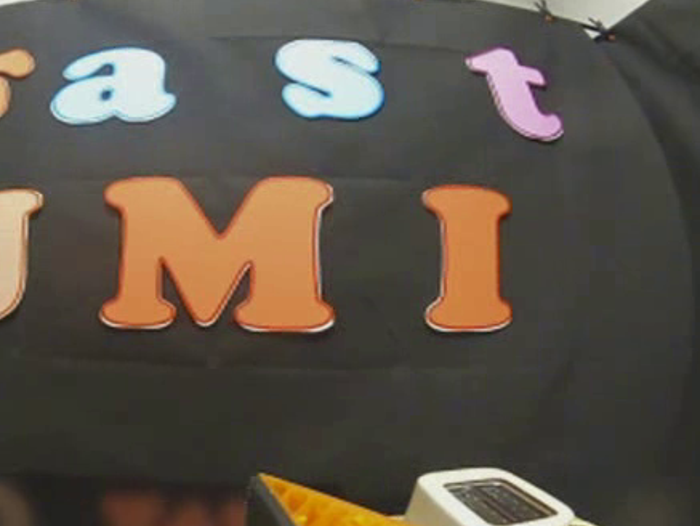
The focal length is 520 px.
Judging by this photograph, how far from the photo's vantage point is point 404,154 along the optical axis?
855mm

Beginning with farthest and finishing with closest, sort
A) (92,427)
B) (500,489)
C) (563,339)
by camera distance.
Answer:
(563,339), (92,427), (500,489)

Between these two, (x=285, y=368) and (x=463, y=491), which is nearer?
(x=463, y=491)

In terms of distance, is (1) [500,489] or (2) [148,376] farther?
(2) [148,376]

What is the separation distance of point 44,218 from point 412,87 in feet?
2.24

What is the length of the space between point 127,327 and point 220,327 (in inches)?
5.65

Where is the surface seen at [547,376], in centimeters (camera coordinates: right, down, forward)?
(35.9, 20.0, 84.9)

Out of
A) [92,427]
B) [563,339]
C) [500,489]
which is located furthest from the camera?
[563,339]

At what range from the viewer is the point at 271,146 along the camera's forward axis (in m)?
0.81

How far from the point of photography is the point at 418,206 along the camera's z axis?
0.84 m

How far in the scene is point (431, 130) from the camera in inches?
34.35

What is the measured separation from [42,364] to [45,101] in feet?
1.73

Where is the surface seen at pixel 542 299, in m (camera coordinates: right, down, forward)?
(0.341, 0.059, 0.865)

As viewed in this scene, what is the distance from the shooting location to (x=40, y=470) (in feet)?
2.21

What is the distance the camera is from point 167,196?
77.1 cm

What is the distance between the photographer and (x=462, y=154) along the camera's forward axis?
2.876 ft

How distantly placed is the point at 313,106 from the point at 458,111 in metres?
0.26

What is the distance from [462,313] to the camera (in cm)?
83.2

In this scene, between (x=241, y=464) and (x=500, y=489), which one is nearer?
(x=500, y=489)

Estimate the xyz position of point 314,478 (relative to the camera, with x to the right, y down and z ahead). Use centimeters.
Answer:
(-3.1, 37.4, 75.3)

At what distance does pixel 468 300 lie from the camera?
83.6 centimetres

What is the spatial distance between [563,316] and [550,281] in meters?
0.07

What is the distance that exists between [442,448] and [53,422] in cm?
63.3
